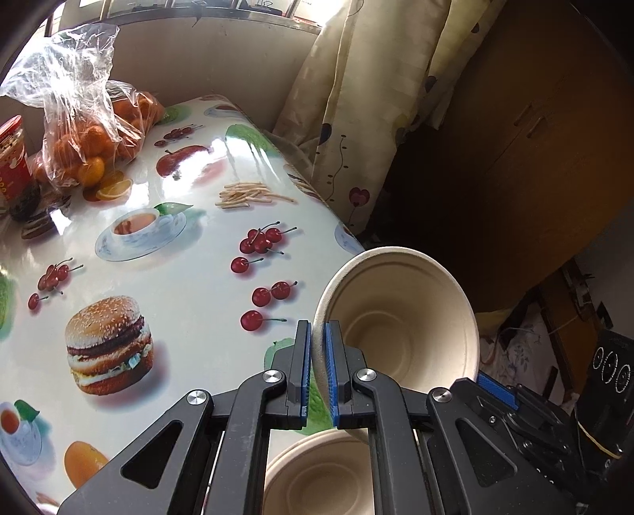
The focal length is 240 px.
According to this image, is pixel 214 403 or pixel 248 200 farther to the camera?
pixel 248 200

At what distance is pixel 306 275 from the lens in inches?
9.86

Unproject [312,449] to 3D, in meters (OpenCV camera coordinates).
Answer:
(-0.002, 0.119, 0.126)

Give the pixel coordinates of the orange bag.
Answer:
[87, 131]

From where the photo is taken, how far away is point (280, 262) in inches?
9.81

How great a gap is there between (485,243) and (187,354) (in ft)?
2.813

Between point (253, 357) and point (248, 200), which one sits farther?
point (248, 200)

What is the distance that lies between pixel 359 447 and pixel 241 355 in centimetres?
12.1

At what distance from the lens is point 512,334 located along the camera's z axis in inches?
31.18

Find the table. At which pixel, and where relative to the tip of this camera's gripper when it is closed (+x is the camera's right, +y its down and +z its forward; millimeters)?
(190, 277), offset (-116, -24, 76)

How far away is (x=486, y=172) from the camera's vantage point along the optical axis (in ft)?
1.970

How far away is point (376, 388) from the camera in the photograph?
0.074m

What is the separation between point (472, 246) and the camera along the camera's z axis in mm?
715

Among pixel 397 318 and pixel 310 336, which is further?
pixel 397 318

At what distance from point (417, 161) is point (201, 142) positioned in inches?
28.87

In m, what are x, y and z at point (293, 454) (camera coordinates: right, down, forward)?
(-0.014, 0.117, 0.118)

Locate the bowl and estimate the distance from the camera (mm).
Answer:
[400, 325], 182 mm

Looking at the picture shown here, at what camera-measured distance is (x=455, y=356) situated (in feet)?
0.506

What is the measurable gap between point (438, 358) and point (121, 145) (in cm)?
41.4

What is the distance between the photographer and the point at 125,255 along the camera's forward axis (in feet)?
0.618
